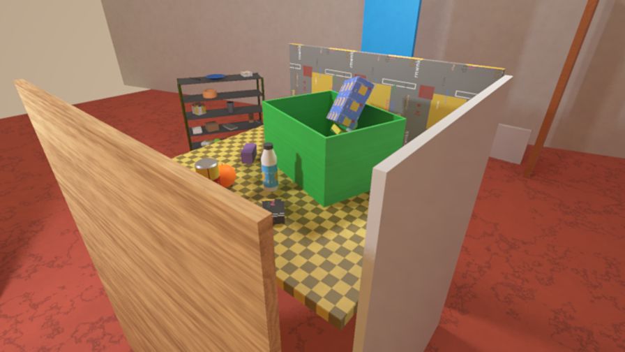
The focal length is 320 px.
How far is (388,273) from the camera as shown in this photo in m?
0.568

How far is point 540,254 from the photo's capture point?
1.858 meters

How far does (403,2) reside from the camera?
1982 mm

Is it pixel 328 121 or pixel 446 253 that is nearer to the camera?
pixel 446 253

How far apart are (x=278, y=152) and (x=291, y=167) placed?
0.092m

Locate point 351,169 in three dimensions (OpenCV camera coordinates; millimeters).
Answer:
(116, -20, 951)

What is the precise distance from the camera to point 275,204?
3.020 ft

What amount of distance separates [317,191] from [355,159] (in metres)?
0.146

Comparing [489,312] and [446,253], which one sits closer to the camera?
[446,253]

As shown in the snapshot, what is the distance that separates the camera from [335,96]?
1.257 meters

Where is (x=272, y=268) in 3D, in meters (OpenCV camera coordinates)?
(-0.045, 0.104, 0.362)

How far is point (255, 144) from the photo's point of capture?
1.241 metres

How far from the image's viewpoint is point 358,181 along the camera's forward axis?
991 mm

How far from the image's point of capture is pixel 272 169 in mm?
992

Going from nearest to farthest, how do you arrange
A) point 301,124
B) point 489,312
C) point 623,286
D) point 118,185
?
point 118,185 → point 301,124 → point 489,312 → point 623,286

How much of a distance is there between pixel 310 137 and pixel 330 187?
6.11 inches

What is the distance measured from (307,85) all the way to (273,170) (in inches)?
28.04

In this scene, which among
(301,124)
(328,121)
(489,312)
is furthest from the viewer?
(489,312)

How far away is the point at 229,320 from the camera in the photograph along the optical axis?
18.48 inches

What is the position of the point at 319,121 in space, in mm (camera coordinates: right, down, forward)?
(27, -220, 1309)

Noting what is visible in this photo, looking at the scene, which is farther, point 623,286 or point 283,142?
point 623,286

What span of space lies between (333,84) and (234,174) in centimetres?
68.2

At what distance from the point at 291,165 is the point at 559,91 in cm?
227.7
